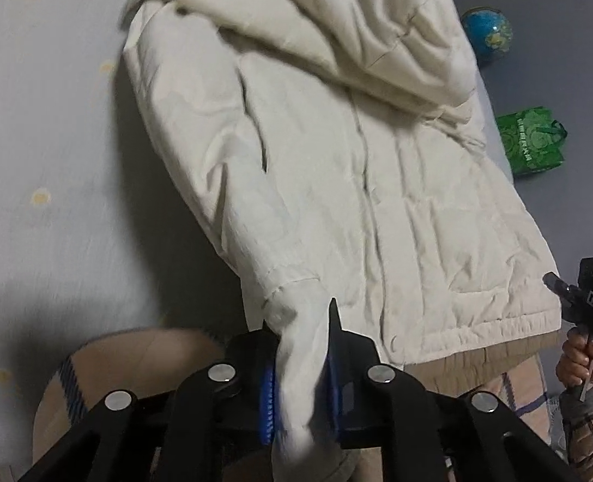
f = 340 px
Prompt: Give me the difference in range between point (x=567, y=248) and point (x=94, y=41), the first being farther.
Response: 957 mm.

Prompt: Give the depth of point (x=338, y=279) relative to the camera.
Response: 239 mm.

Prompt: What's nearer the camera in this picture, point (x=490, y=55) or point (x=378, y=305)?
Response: Point (x=378, y=305).

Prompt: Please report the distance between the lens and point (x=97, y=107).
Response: 190 mm.

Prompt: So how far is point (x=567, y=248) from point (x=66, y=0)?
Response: 1747 mm.

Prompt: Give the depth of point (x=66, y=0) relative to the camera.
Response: 171 mm.

